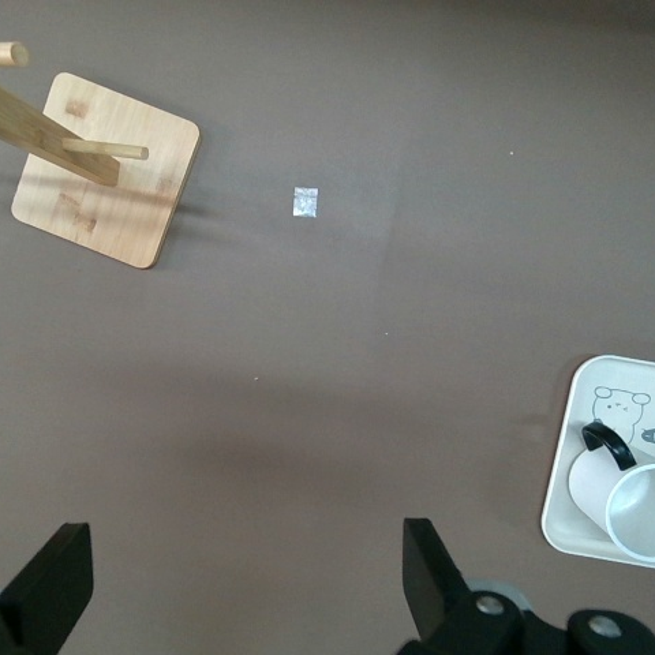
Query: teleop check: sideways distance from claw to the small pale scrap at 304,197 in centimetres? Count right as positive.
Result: 3.1
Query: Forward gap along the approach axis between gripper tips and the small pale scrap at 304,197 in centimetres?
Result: 40.0
